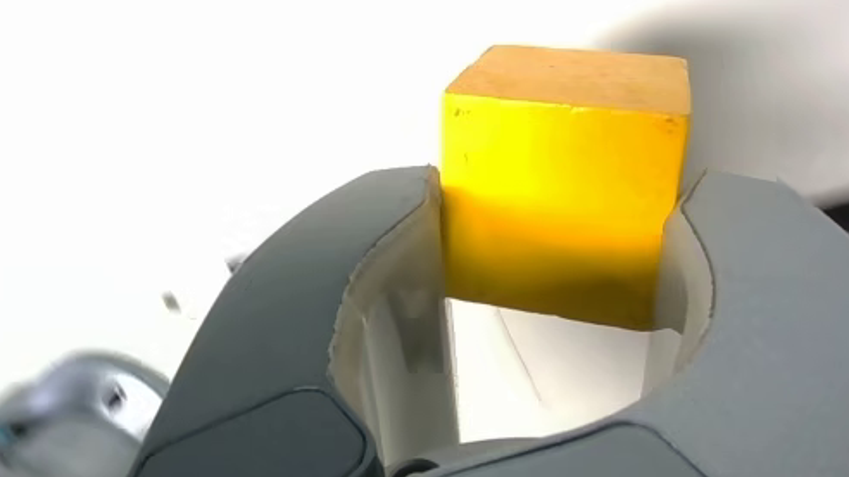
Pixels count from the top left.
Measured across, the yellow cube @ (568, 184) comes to 4cm.
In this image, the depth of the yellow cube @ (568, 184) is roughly 11cm.
